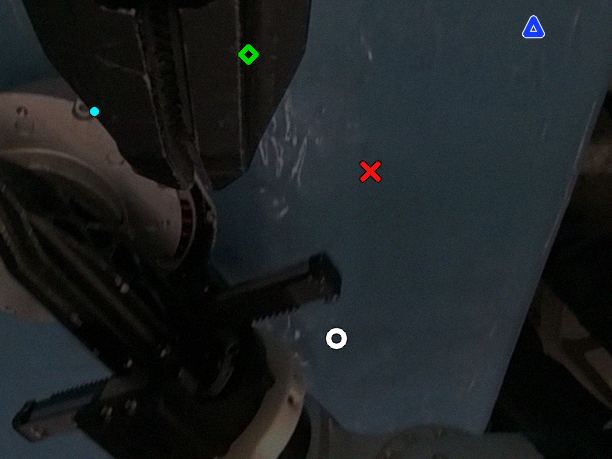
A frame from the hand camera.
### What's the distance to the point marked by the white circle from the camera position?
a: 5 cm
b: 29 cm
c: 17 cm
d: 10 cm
b

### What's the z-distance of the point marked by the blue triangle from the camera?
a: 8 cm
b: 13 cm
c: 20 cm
c

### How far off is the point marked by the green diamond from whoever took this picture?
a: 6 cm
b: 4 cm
a

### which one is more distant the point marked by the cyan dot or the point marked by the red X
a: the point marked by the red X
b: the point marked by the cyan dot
a

